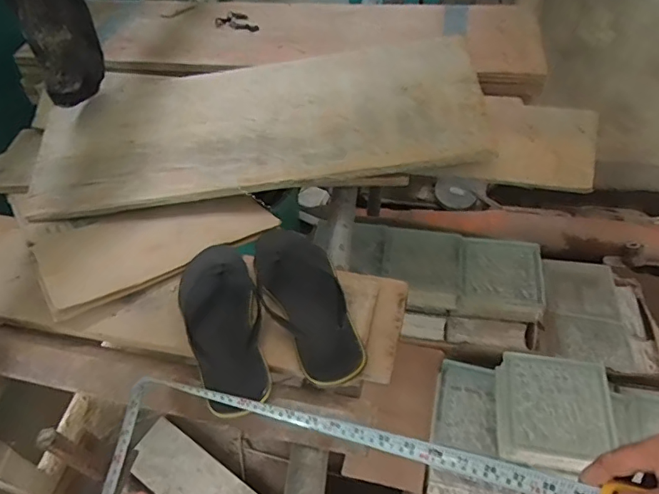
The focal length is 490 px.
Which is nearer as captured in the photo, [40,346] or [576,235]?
[40,346]

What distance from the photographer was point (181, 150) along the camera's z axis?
2.836ft

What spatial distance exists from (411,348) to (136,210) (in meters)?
0.676

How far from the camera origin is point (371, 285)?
0.717 m

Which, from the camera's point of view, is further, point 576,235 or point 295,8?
point 576,235

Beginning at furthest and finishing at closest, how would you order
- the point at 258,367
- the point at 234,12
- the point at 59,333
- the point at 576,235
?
the point at 576,235
the point at 234,12
the point at 59,333
the point at 258,367

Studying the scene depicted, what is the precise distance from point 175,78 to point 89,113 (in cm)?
17.6

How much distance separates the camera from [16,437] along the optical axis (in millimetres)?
1192

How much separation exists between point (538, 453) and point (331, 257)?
0.525 meters

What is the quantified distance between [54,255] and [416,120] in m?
0.617

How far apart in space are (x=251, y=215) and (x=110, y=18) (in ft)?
2.388

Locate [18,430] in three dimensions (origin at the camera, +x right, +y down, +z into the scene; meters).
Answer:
(-0.757, 0.448, 1.198)

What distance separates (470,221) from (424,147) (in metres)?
1.340

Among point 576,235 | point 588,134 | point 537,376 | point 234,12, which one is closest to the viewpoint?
point 588,134

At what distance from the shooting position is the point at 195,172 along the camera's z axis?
32.98 inches

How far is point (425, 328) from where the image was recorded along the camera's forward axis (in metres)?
1.227

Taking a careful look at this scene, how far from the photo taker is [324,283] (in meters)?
0.667

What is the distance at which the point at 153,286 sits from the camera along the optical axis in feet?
2.390

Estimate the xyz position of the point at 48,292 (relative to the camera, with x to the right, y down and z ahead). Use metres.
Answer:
(-0.390, 0.063, 0.684)

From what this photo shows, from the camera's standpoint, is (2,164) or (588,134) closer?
(588,134)

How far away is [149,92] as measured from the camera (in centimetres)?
95.5

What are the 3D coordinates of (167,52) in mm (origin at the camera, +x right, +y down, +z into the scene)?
(-345, -413, 1050)

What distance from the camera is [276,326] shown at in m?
0.651
